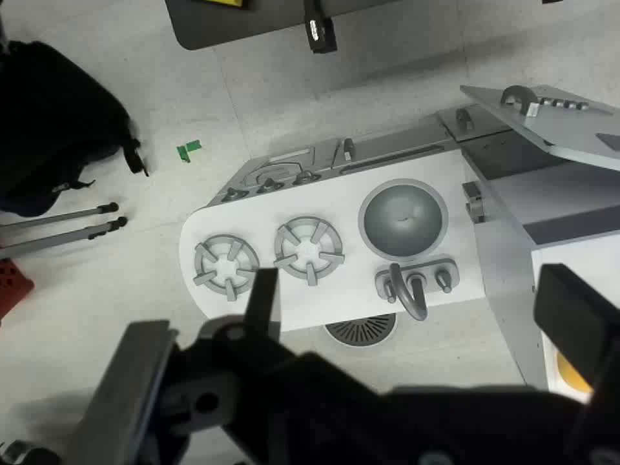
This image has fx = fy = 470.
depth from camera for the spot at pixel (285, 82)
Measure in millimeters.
1256 mm
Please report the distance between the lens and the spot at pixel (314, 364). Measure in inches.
3.7 in
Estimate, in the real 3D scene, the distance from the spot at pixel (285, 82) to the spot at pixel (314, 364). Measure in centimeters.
123.8 cm
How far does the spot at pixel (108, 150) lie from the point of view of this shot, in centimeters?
131.1 cm
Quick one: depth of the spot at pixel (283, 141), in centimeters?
132.1 cm
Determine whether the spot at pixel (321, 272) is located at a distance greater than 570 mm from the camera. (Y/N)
Y
